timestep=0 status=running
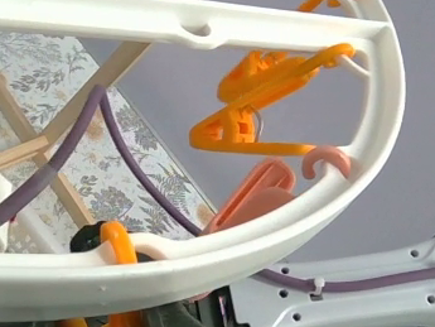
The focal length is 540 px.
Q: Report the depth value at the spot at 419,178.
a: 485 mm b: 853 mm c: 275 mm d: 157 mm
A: b
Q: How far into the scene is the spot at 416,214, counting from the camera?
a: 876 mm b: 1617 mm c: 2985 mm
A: a
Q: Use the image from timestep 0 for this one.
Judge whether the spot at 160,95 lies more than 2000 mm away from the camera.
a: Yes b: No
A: b
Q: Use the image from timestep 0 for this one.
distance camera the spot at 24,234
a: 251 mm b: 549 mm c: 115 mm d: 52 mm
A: b
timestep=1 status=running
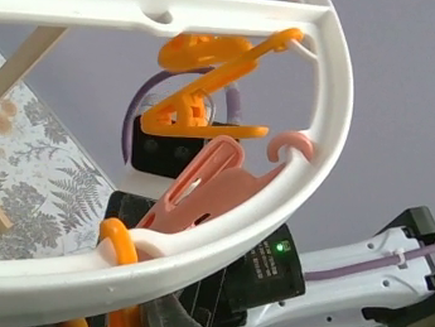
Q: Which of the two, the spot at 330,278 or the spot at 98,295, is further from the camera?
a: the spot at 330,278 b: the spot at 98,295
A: a
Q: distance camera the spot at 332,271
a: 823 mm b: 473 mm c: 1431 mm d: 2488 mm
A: b
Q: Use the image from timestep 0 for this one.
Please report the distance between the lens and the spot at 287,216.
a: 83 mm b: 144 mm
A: b
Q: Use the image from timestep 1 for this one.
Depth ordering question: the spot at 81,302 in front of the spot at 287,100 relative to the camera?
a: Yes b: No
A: a
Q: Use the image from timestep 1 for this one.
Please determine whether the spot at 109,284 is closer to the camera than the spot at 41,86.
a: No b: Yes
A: b
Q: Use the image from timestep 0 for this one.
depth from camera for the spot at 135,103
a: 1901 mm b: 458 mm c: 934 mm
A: c
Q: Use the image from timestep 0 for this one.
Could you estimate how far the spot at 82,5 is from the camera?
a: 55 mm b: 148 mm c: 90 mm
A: b
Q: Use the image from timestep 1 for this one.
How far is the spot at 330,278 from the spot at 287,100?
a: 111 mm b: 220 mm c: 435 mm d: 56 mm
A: c
